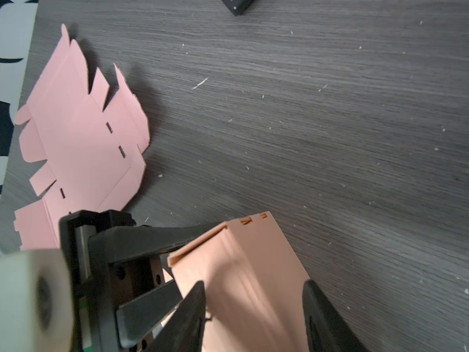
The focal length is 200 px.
> What's the distance to the cardboard sheet at <91, 143> from the camera position (cm)?
30.1 cm
> Looking at the gripper, is the cardboard sheet at <91, 143> off to its left or its right?
left
